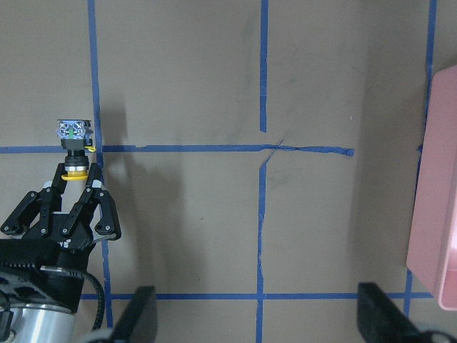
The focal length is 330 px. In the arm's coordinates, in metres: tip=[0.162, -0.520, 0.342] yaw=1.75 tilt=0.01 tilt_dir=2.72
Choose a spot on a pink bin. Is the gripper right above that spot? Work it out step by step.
Pink bin: at (432, 251)
Where the gripper would land: (239, 189)
Error right in the picture ~ 0.255 m
Error up in the picture ~ -0.082 m
Picture right, in the arm's axes = (cos(yaw), sin(yaw)) = (cos(1.75), sin(1.75)) = (-0.178, 0.984)
Picture up, in the arm's axes = (-sin(yaw), cos(yaw)) = (-0.984, -0.178)
Move = error right * picture right + error up * picture up = 0.255 * (-0.178, 0.984) + (-0.082) * (-0.984, -0.178) = (0.035, 0.266) m
New position = tip + move = (0.162, -0.520) + (0.035, 0.266) = (0.197, -0.254) m
Distance to move = sqrt(0.035**2 + 0.266**2) = 0.268 m
Lined up (within 0.02 m)? 0.268 >= 0.02, so no
